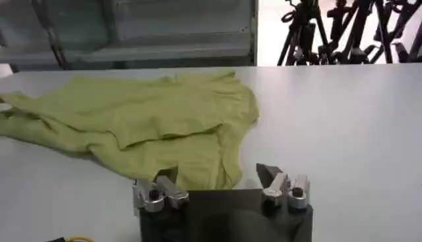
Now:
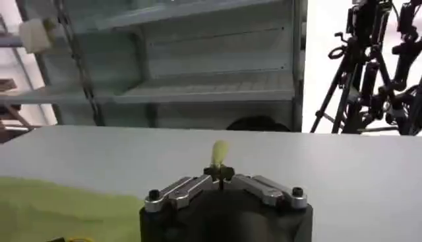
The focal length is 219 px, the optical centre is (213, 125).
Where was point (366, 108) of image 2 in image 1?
[309, 63]
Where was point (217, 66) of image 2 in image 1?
[183, 29]
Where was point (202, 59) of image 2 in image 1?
[169, 21]
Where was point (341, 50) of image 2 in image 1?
[291, 14]
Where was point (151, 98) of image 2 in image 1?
[120, 56]
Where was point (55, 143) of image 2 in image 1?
[36, 82]
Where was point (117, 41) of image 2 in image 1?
out of view
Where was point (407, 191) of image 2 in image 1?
[296, 88]
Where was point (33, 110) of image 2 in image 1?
out of view
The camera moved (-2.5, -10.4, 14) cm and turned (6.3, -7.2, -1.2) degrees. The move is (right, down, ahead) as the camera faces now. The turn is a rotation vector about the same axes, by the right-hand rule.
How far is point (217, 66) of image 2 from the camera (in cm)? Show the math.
In image 1: (183, 29)
Lens distortion: small
Corrected for the turn = (183, 29) rotated by (-6.3, 7.2, 1.2) degrees = (213, 57)
Parallax in y = 57 - 66 = -9 px, too small to triangulate
Estimated depth ≈ 128.2 cm
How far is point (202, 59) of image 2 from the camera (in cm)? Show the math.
In image 1: (169, 21)
Lens distortion: small
Corrected for the turn = (169, 21) rotated by (-6.3, 7.2, 1.2) degrees = (200, 50)
Parallax in y = 50 - 59 = -9 px, too small to triangulate
Estimated depth ≈ 129.3 cm
